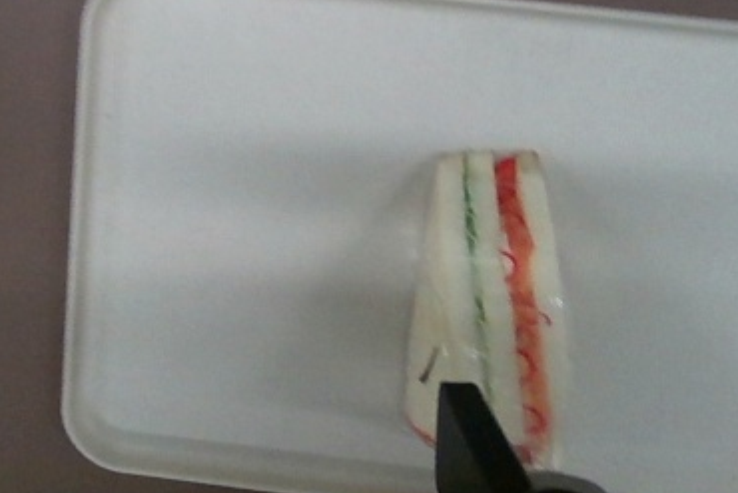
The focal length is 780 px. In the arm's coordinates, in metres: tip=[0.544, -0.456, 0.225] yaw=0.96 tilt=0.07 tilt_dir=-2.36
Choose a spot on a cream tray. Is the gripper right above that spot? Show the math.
Cream tray: pixel (228, 170)
Spot straight below the gripper: (278, 179)
Gap right in the image: about -0.025 m
Gap up in the image: about 0.004 m
Image right, in the arm's axes = (cos(yaw), sin(yaw)) = (cos(0.96), sin(0.96)) = (0.574, 0.819)
Image up, in the arm's axes = (-sin(yaw), cos(yaw)) = (-0.819, 0.574)
Move = gap right * image right + gap up * image up = -0.025 * (0.574, 0.819) + 0.004 * (-0.819, 0.574) = (-0.018, -0.018) m
Target = tip + move = (0.544, -0.456) + (-0.018, -0.018) = (0.526, -0.474) m
Distance to move = sqrt((-0.018)^2 + (-0.018)^2) = 0.025 m
Lined up (within 0.02 m)? 0.025 >= 0.02, so no
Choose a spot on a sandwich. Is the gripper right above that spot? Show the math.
Sandwich: pixel (493, 300)
Spot straight below the gripper: (278, 179)
Gap right in the image: about 0.095 m
Gap up in the image: about -0.042 m
Image right, in the arm's axes = (cos(yaw), sin(yaw)) = (cos(0.96), sin(0.96)) = (0.574, 0.819)
Image up, in the arm's axes = (-sin(yaw), cos(yaw)) = (-0.819, 0.574)
Move = gap right * image right + gap up * image up = 0.095 * (0.574, 0.819) + (-0.042) * (-0.819, 0.574) = (0.089, 0.054) m
Target = tip + move = (0.544, -0.456) + (0.089, 0.054) = (0.633, -0.402) m
Distance to move = sqrt(0.089^2 + 0.054^2) = 0.104 m
Lined up (within 0.02 m)? 0.104 >= 0.02, so no
